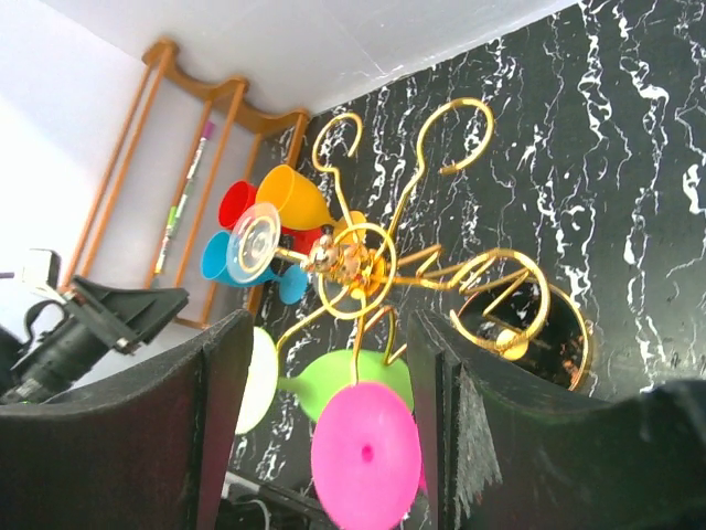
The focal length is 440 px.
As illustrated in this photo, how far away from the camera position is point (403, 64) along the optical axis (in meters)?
0.762

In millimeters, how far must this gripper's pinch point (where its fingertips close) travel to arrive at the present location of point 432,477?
59

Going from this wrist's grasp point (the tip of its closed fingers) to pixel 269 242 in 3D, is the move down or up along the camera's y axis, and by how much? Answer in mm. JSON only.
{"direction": "up", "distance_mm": 38}

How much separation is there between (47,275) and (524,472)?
0.549 meters

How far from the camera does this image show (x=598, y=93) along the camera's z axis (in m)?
0.523

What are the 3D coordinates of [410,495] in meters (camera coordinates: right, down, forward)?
(0.027, 0.108, 0.206)

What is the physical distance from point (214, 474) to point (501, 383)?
7.6cm

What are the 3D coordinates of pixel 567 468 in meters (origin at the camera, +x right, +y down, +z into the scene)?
(0.027, 0.025, 0.055)

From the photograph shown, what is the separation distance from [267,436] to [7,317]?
18.28 inches

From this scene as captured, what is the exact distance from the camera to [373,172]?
0.744 m

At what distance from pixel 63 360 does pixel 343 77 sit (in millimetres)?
652

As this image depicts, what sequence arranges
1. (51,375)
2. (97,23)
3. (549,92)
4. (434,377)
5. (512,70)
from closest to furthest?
1. (434,377)
2. (51,375)
3. (549,92)
4. (512,70)
5. (97,23)

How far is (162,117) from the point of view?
0.888 metres

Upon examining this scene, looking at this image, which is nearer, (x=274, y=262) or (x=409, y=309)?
(x=409, y=309)

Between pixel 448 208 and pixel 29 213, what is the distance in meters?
0.687

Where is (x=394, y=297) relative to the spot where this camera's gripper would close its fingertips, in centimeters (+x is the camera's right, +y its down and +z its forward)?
(6.7, 2.4, 48.1)

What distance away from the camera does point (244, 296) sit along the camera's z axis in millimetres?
883

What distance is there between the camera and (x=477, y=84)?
0.651 meters

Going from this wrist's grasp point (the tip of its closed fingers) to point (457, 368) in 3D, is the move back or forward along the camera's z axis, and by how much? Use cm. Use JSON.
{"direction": "back", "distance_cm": 5.6}

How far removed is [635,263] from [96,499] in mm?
505

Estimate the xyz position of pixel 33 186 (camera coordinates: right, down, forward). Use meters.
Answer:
(-0.542, -0.141, 0.726)

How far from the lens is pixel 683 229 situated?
0.425m

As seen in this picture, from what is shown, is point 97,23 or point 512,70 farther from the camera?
point 97,23

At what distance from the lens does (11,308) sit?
699mm

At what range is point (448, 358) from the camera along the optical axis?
0.101 meters

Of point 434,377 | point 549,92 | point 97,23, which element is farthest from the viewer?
point 97,23
